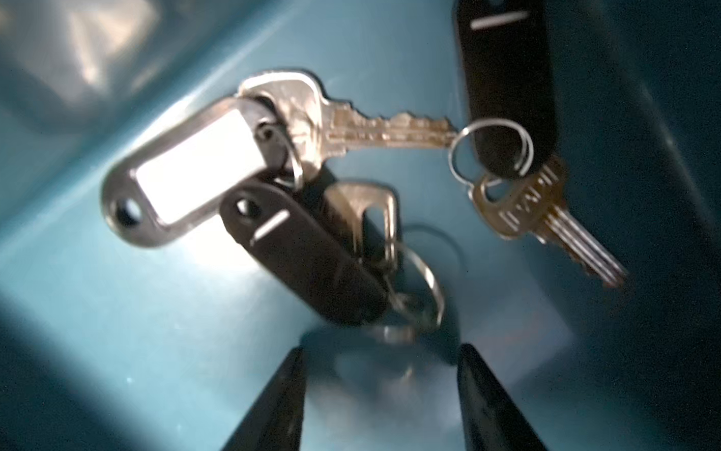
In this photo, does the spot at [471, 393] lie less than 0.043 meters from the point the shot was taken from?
No
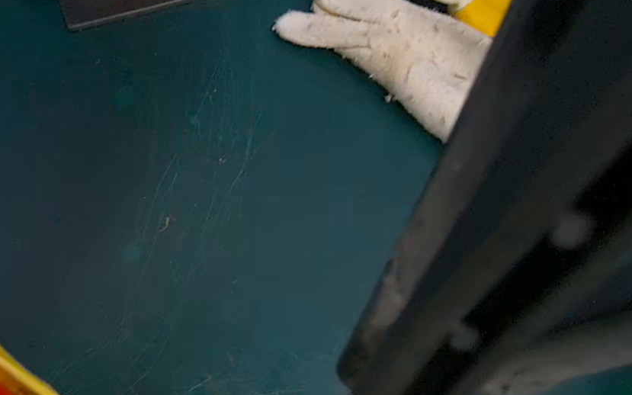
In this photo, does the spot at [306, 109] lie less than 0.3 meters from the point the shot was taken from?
No
